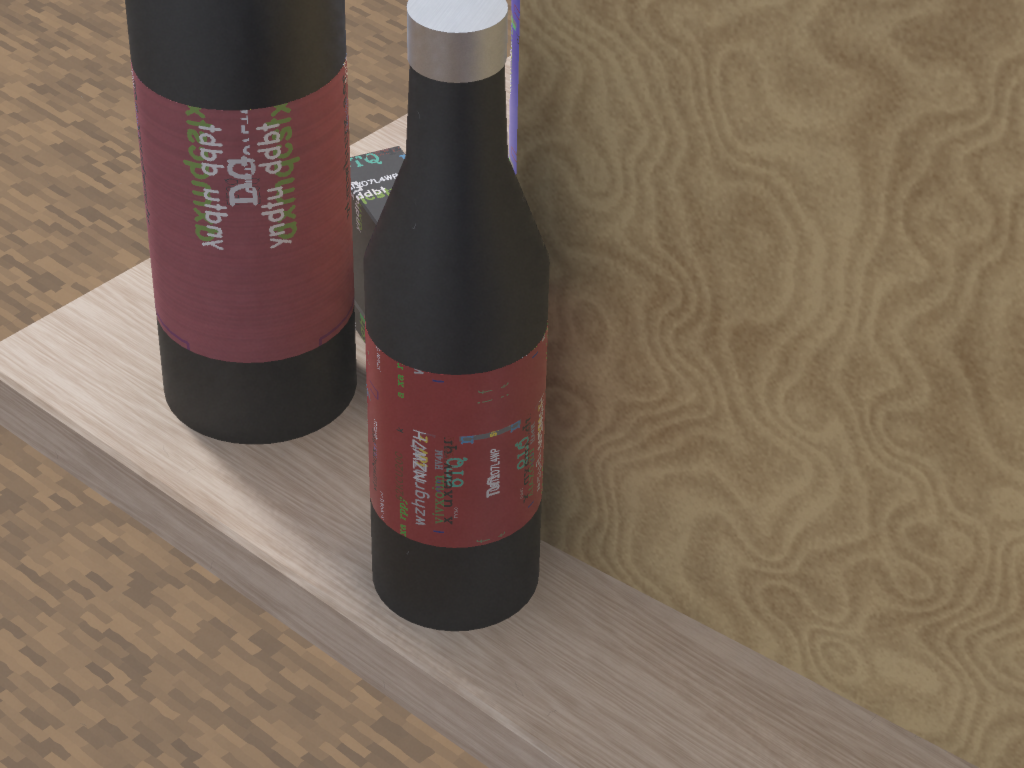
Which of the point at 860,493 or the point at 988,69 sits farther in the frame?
the point at 860,493

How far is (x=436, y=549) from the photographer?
78.6 centimetres

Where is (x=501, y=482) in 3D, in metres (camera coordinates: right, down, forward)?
(-0.003, 0.033, 0.772)

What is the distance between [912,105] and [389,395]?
204 millimetres

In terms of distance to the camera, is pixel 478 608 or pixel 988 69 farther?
pixel 478 608

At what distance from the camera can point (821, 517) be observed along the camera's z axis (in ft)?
2.462

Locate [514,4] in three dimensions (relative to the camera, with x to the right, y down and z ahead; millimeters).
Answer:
(1, -159, 969)

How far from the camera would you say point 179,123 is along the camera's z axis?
799mm

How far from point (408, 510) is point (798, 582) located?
13.3cm

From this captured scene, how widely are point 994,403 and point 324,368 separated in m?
0.290

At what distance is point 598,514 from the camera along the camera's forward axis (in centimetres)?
81.9

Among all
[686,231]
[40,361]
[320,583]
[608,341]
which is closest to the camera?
[686,231]

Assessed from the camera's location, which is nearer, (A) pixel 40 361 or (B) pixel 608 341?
(B) pixel 608 341

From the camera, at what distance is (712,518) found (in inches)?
30.84

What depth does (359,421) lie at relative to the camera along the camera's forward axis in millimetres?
897

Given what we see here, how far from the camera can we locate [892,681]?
0.770m

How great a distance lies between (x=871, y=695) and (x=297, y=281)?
0.253 metres

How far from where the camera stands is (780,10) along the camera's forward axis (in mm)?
656

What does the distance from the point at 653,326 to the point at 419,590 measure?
5.05 inches

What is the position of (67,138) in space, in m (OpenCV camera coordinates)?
(-0.455, -0.251, 2.373)

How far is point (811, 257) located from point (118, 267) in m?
1.577

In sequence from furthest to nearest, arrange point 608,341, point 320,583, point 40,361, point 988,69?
point 40,361, point 320,583, point 608,341, point 988,69

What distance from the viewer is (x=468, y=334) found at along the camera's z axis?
2.386 ft
